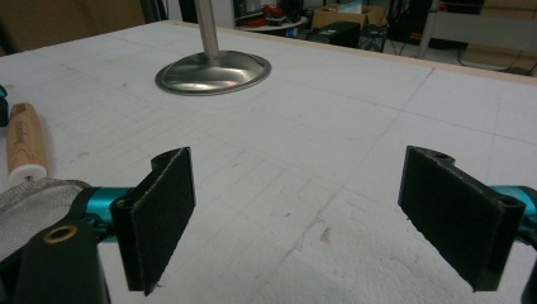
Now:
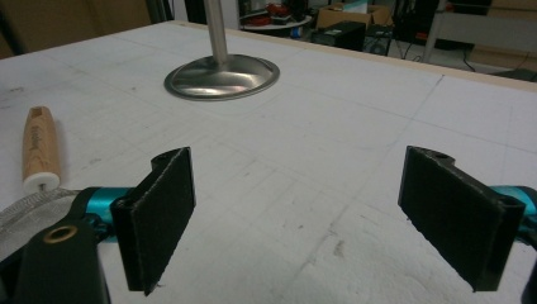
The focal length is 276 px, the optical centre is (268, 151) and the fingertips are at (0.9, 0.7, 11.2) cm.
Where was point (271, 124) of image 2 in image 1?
[261, 117]
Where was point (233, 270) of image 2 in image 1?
[219, 257]
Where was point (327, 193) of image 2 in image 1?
[315, 181]
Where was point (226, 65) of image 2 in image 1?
[217, 60]
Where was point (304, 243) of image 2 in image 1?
[291, 230]
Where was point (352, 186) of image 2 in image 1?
[340, 175]
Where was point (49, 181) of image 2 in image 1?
[36, 173]
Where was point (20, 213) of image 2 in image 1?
[8, 203]
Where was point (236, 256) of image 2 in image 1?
[222, 244]
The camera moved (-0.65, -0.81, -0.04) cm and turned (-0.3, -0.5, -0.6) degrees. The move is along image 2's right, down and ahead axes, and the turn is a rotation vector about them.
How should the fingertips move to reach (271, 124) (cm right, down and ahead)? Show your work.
Match in image 1: (261, 117)
Lens distortion: small
Corrected for the turn = (261, 117) rotated by (0.3, 0.5, 0.6) degrees = (264, 115)
Shift in y = 115 − 124 = -9 px, too small to triangulate
Depth ≈ 25.7 cm
Right of the camera = (x − centre x) × depth / focal length = (271 − 268) × 25.7 / 276 = 0.3 cm
Down from the camera = (y − centre y) × depth / focal length = (124 − 151) × 25.7 / 276 = -2.5 cm
Offset = (right, down, depth) − fingertips = (0.3, -2.5, 25.7) − (0.9, 0.7, 11.2) = (-0.6, -3.2, 14.5) cm
Between the fingers? no
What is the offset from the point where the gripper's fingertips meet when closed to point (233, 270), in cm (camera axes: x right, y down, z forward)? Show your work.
Match in image 1: (219, 257)
Lens distortion: small
Corrected for the turn = (219, 257) rotated by (0.3, 0.5, 0.6) degrees = (220, 255)
Shift in y = 255 − 270 = -15 px
Pixels from centre = 255 − 151 = 104 px
Depth = (focal length × move down − pixels from centre × move ahead) / shift = (276 × (-0.81) − 104 × (-0.04)) / (-15) = (-223.56 − (-4.16)) / (-15) = -219.4 / (-15) = 14.6 cm
Right of the camera = (x − centre x) × depth / focal length = (233 − 268) × 14.6 / 276 = -1.9 cm
Down from the camera = (y − centre y) × depth / focal length = (270 − 151) × 14.6 / 276 = 6.3 cm
Offset = (right, down, depth) − fingertips = (-1.9, 6.3, 14.6) − (0.9, 0.7, 11.2) = (-2.8, 5.6, 3.4) cm
Between the fingers? no
